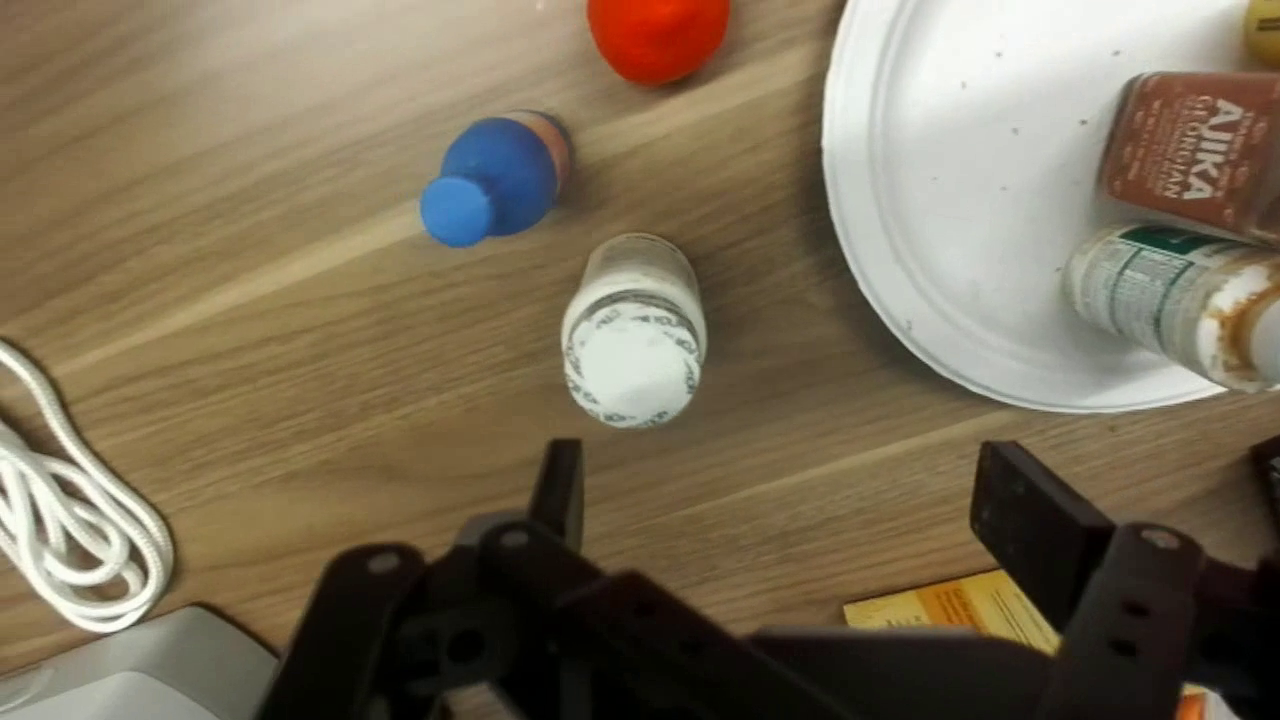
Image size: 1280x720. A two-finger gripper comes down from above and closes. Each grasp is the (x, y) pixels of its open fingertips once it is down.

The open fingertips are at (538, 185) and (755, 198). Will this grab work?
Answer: No

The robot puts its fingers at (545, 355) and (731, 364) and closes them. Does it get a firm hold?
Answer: Yes

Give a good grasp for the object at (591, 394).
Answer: [[536, 318], [738, 333]]

